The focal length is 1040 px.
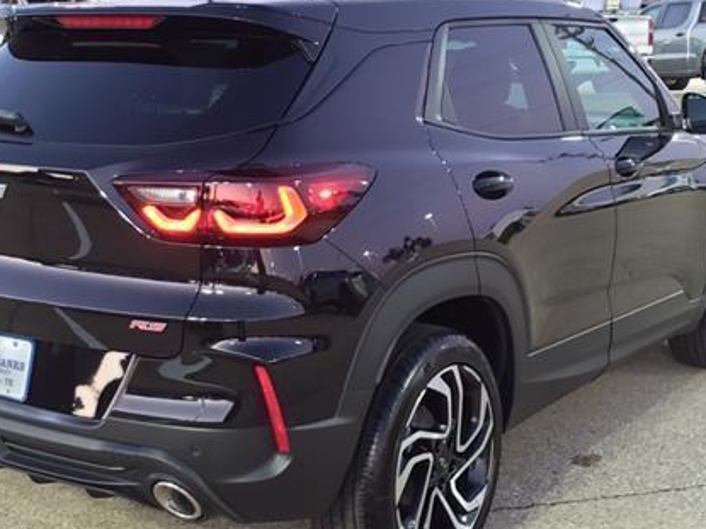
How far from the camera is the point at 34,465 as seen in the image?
2763 millimetres

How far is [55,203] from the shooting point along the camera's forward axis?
2.71m

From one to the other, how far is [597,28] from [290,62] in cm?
183

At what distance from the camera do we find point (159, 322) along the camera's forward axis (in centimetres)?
256

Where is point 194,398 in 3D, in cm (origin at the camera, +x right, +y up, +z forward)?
(-39, -33, 258)

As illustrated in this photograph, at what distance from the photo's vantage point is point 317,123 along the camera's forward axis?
108 inches

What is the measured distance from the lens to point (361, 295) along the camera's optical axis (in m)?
2.70

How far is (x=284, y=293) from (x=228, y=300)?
0.46 feet

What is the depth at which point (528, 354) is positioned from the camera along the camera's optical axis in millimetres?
3470

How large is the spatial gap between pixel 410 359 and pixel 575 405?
2006 mm

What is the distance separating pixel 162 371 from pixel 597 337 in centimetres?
190

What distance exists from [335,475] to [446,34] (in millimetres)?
1428

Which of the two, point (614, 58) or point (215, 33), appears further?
point (614, 58)

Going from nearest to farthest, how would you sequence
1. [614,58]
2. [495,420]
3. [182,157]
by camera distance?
[182,157] → [495,420] → [614,58]

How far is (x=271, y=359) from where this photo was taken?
8.39 feet

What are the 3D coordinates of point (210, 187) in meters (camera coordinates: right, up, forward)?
(-0.35, 0.19, 2.56)

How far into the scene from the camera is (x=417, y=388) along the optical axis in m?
2.91

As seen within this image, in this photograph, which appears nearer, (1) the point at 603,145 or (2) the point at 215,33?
(2) the point at 215,33

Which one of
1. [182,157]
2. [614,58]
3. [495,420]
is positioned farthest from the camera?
[614,58]

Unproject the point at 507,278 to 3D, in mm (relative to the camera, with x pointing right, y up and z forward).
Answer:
(482, -41, 3269)

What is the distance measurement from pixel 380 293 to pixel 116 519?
4.74 feet

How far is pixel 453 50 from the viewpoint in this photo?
10.8ft

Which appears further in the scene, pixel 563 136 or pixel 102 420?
pixel 563 136
